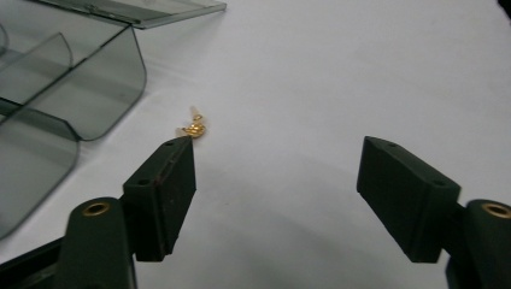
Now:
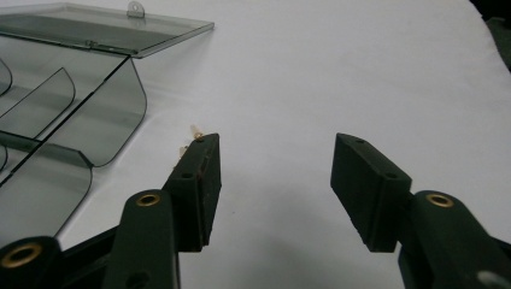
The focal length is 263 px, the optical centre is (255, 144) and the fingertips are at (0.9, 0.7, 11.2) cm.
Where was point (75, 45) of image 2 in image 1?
[73, 8]
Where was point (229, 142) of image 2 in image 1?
[230, 129]
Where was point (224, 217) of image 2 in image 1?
[215, 208]
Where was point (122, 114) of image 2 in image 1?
[118, 89]
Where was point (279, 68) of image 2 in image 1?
[290, 56]
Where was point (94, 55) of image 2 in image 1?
[94, 22]
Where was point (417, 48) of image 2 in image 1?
[439, 49]
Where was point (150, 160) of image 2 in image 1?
[143, 140]
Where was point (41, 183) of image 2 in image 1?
[20, 152]
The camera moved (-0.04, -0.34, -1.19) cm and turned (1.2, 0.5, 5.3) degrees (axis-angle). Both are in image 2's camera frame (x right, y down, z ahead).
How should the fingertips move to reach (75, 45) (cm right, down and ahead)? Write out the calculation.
Match in image 1: (73, 8)
Lens distortion: small
With the camera's turn undone = (73, 8) rotated by (-1.2, -0.5, -5.3) degrees = (60, 31)
Shift in x = 60 - 75 = -15 px
Pixels from centre = 60 - 255 = -195 px
Depth = (focal length * move right - pixels from centre * move ahead) / shift = (263 * (-0.04) - (-195) * (-1.19)) / (-15) = (-10.52 - 232.05) / (-15) = -242.57 / (-15) = 16.2 cm
Right of the camera = (x - centre x) * depth / focal length = (75 - 255) * 16.2 / 263 = -11.1 cm
Down from the camera = (y - centre y) * depth / focal length = (45 - 144) * 16.2 / 263 = -6.1 cm
From the fingertips = (right, down, depth) - fingertips = (-11.1, -6.1, 16.2) - (0.9, 0.7, 11.2) = (-12.0, -6.8, 5.0) cm
Would closing now pinch that exact spot? no
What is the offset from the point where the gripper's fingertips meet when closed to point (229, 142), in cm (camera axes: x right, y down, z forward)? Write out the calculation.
Match in image 1: (230, 129)
Lens distortion: small
With the camera's turn undone = (230, 129) rotated by (-1.2, -0.5, -5.3) degrees = (227, 137)
Shift in y = 137 - 142 = -5 px, too small to triangulate
Depth ≈ 17.0 cm
Right of the camera = (x - centre x) * depth / focal length = (229 - 255) * 17.0 / 263 = -1.7 cm
Down from the camera = (y - centre y) * depth / focal length = (142 - 144) * 17.0 / 263 = -0.1 cm
From the fingertips = (right, down, depth) - fingertips = (-1.7, -0.1, 17.0) - (0.9, 0.7, 11.2) = (-2.6, -0.8, 5.8) cm
Would closing now pinch that exact spot? no
